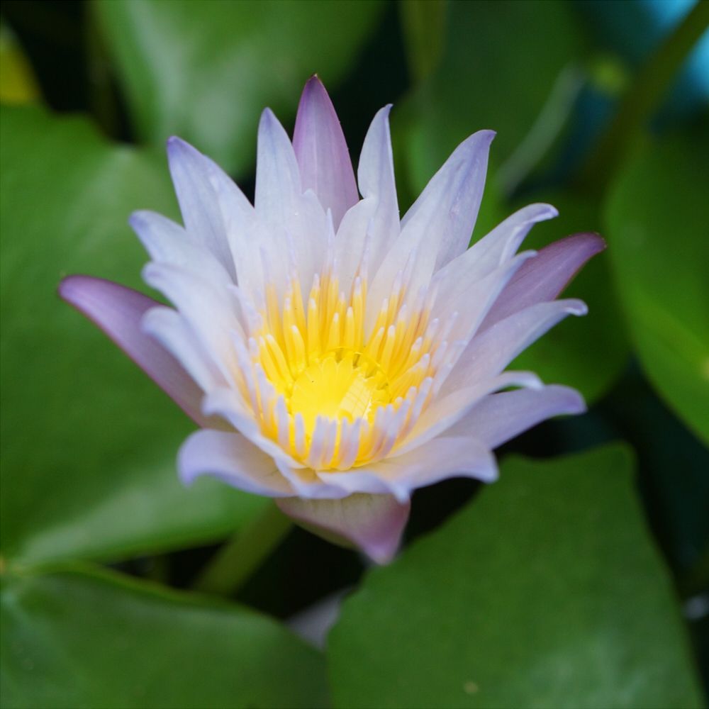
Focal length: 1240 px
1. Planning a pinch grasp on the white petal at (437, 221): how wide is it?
1.2 cm
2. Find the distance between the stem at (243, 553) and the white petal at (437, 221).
11.4 cm
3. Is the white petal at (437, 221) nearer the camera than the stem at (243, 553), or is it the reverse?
The white petal
